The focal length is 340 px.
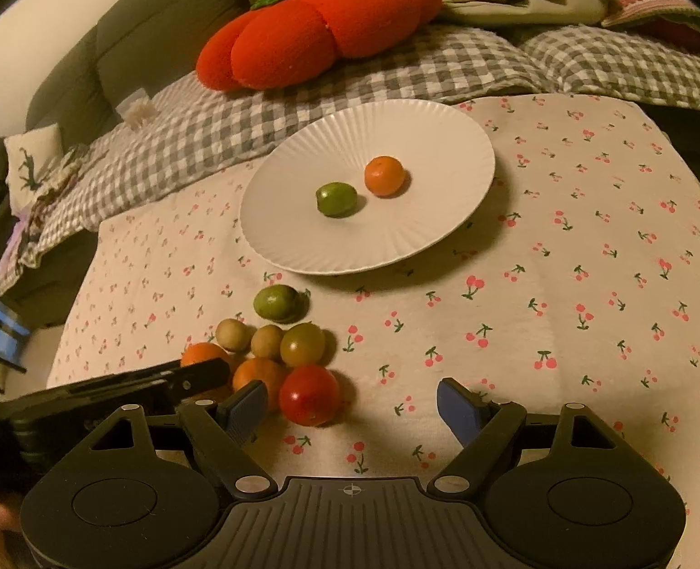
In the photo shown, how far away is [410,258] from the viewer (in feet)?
0.79

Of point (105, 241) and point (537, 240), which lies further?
point (105, 241)

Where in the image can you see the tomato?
(310, 395)

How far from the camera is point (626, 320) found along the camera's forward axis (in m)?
0.16

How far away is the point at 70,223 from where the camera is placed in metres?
0.51

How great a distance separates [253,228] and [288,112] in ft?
0.64

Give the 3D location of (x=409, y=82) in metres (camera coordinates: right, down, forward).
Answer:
(0.066, -0.231, 0.334)

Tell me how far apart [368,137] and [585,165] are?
20.8 cm

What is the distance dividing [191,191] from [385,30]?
321mm

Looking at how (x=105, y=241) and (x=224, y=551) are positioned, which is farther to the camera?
(x=105, y=241)

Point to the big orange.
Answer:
(203,353)

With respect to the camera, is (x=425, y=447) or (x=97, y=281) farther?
(x=97, y=281)

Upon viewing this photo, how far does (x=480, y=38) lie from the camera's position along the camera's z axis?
1.157 feet

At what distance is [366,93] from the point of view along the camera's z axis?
0.35 m

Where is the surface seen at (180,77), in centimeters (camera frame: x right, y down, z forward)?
(-48.0, -59.7, 74.7)

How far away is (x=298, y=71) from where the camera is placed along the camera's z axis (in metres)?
0.33

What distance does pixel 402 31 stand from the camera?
31.2 centimetres

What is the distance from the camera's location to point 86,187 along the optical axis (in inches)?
19.52

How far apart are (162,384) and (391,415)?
0.13 metres
